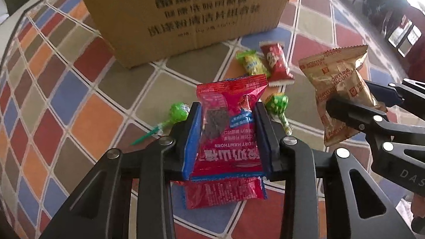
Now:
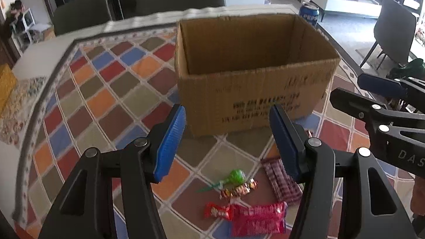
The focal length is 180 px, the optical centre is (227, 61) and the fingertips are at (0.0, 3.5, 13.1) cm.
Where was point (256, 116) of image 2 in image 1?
[197, 24]
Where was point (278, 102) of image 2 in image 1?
out of view
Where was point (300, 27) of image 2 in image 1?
out of view
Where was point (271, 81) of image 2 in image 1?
out of view
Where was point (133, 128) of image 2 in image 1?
[66, 75]
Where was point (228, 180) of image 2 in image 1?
[168, 120]
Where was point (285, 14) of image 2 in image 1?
out of view
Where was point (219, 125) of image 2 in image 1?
[149, 42]
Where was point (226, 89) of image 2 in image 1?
out of view
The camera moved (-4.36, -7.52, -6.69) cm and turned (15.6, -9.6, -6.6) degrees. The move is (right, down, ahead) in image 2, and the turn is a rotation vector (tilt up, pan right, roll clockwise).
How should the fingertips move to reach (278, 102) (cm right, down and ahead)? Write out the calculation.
In image 1: out of view, so can't triangulate
Estimated depth ~ 25.5 cm
Right of the camera ~ 7.6 cm
Down from the camera ~ 6.0 cm
Offset = (right, down, depth) - fingertips = (7.6, 6.0, 25.5) - (0.0, 3.5, 13.1) = (7.6, 2.5, 12.4) cm
If I closed now, would that point be between the fingertips? no
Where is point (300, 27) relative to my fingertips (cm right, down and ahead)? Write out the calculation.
In image 1: out of view, so can't triangulate
Estimated depth ~ 32.8 cm
Right of the camera ~ 14.4 cm
Down from the camera ~ -6.7 cm
Offset = (right, down, depth) - fingertips = (14.4, -6.7, 32.8) - (0.0, 3.5, 13.1) = (14.4, -10.2, 19.7) cm
If I closed now, would that point be between the fingertips? no
